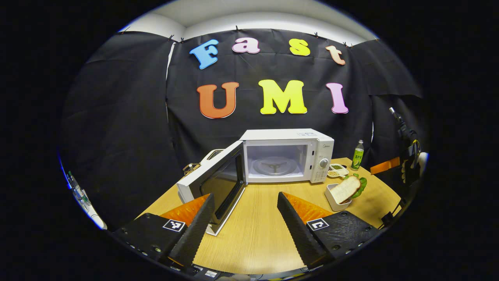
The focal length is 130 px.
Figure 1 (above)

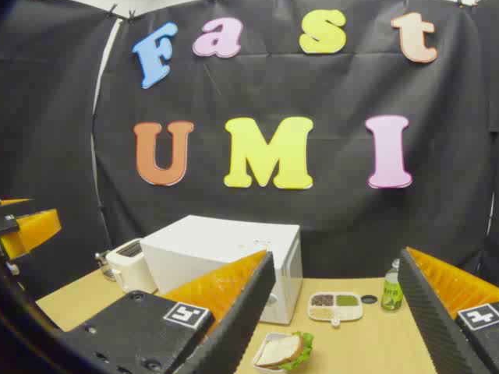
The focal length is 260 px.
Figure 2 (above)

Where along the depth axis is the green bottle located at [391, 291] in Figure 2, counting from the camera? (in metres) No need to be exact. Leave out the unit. 0.56
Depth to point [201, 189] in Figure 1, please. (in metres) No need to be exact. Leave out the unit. 0.20
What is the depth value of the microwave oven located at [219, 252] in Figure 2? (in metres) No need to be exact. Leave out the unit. 0.63
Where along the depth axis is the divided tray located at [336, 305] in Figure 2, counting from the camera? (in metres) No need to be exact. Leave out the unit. 0.67
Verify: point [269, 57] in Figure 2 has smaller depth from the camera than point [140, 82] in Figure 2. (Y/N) Y
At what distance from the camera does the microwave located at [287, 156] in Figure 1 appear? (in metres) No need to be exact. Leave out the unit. 0.63
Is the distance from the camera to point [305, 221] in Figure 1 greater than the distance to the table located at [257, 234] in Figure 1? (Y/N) N
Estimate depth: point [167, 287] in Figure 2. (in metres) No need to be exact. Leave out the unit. 0.70
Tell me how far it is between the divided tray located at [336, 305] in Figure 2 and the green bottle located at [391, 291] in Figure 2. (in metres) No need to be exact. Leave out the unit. 0.19
